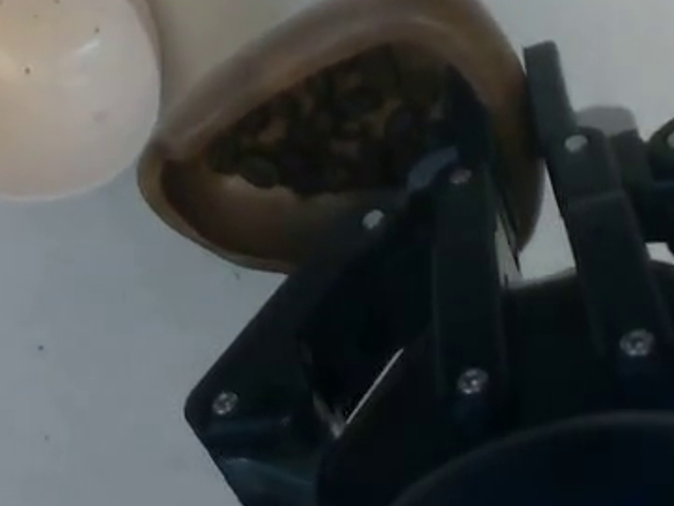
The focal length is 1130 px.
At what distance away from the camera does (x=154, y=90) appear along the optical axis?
426 mm

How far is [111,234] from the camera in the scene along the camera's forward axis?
0.528m

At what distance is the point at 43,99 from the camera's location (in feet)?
1.537

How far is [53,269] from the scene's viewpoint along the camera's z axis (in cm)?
54.5

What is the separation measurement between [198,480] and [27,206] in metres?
0.196

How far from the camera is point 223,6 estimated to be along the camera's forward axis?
450 millimetres

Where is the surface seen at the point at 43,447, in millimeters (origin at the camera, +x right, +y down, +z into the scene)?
(-160, 106, 628)

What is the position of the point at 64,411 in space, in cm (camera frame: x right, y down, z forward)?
(-14.4, 8.4, 60.8)

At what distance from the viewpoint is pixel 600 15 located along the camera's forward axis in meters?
0.438

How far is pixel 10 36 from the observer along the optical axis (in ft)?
1.507

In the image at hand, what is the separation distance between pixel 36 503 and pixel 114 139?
0.977 ft

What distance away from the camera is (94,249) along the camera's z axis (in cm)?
53.4

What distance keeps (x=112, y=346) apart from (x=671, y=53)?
0.994ft

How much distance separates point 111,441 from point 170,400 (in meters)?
0.051

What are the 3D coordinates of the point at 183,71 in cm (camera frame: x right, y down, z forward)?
(-6.3, -7.4, 47.0)

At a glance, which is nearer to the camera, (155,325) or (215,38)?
(215,38)

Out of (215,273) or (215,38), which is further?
(215,273)

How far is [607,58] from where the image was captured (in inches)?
17.67

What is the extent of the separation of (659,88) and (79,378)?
1.060 ft

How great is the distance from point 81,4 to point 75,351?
0.198 metres
